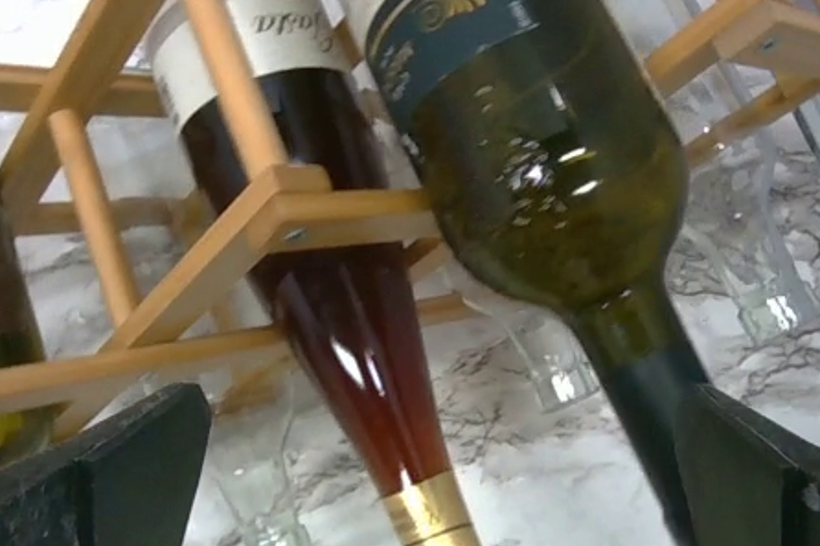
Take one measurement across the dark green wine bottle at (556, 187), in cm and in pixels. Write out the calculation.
True span ≈ 7.1 cm
Opposite edges: (443, 238), (678, 133)
Span in the image = √((678 - 443)² + (238 - 133)²) = 257 px
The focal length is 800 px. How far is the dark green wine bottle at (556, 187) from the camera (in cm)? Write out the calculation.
Depth = focal length × true span / span in the image = 800 × 7.1 / 257 = 22.1 cm
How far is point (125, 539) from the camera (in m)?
0.113
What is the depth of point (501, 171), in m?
0.211
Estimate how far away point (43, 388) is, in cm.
26.0
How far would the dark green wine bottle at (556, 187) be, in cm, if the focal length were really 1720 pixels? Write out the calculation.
Depth = focal length × true span / span in the image = 1720 × 7.1 / 257 = 47.5 cm
